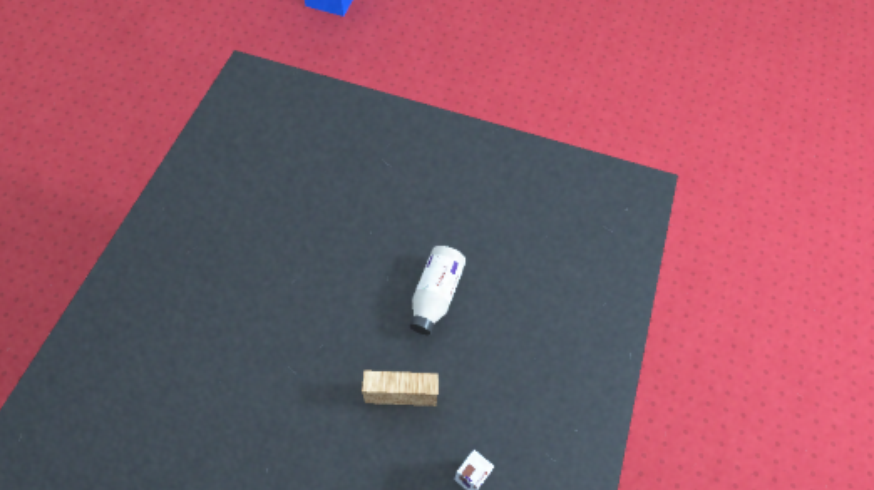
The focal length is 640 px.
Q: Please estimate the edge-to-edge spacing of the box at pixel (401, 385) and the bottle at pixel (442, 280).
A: 6 centimeters.
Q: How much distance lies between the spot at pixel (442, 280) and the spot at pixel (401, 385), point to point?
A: 15 centimeters.
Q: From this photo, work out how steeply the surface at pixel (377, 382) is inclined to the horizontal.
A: 1 degree.
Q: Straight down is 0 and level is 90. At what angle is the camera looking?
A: 28 degrees.
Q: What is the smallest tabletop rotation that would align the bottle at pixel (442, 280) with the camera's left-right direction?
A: 70 degrees.
